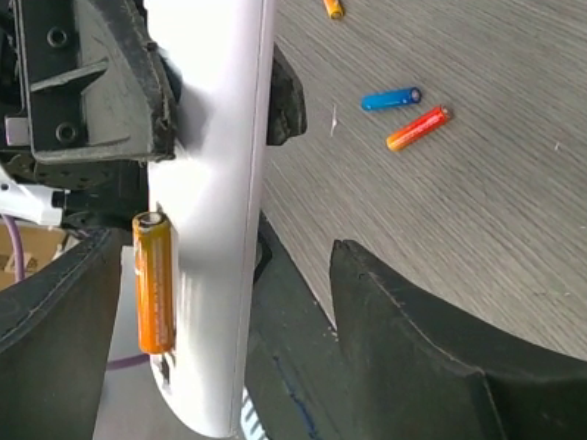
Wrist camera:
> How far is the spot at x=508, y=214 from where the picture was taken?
Around 11.9 inches.
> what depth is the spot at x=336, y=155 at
Around 16.2 inches.
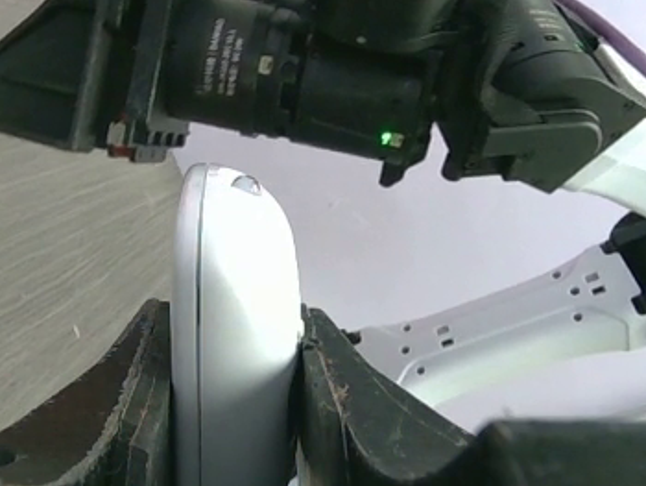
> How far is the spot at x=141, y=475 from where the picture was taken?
Around 3.0 inches.
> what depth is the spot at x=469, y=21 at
Around 10.7 inches.
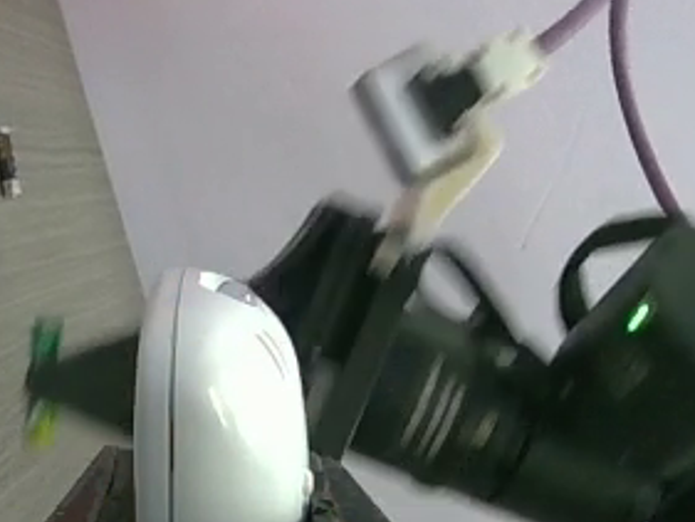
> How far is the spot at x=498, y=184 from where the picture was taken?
Around 31.3 inches.
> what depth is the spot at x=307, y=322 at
Around 11.9 inches.
